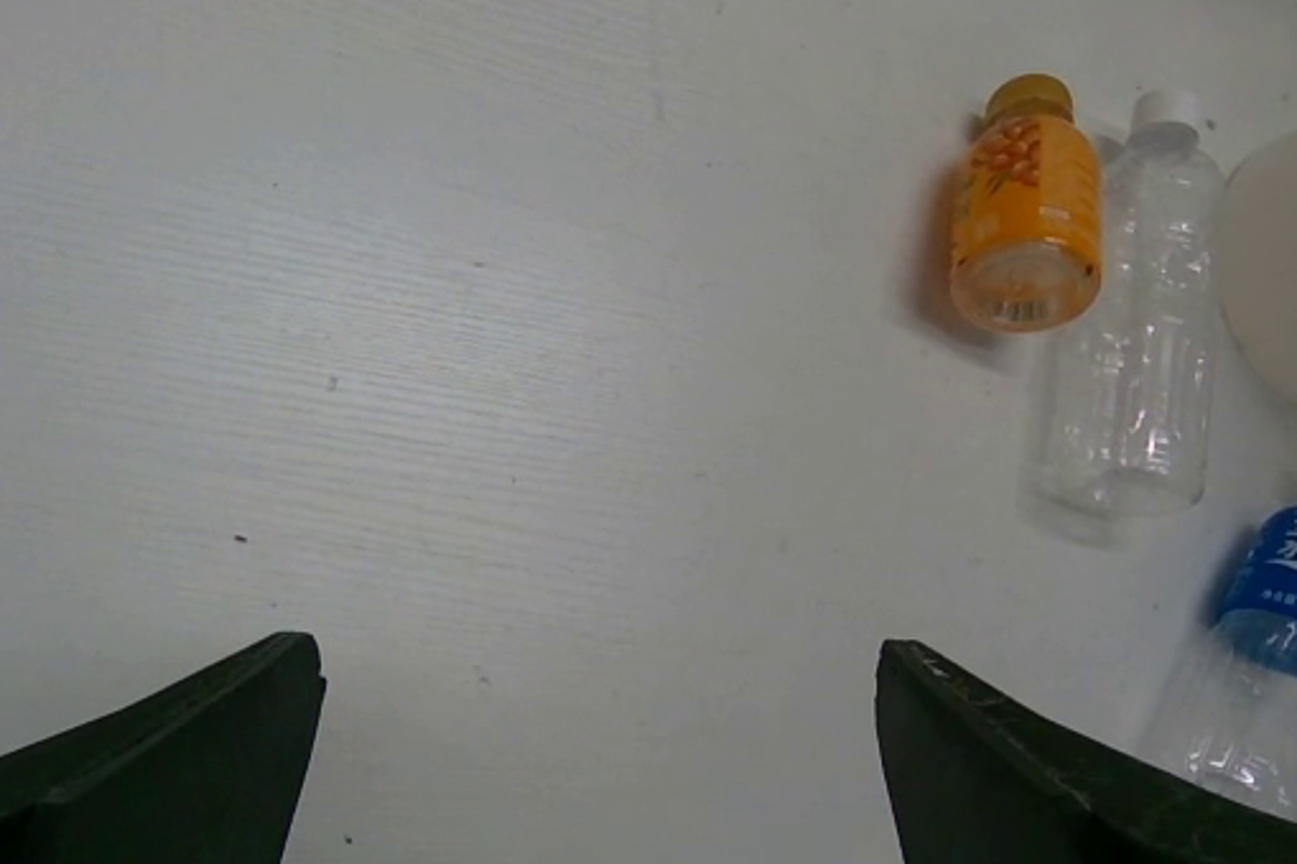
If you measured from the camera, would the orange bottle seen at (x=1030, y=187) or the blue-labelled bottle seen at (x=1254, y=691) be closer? orange bottle
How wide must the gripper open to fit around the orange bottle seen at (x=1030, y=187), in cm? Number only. 5.8
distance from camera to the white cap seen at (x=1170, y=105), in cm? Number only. 48.4
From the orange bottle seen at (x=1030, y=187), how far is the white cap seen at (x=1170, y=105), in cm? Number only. 13.1
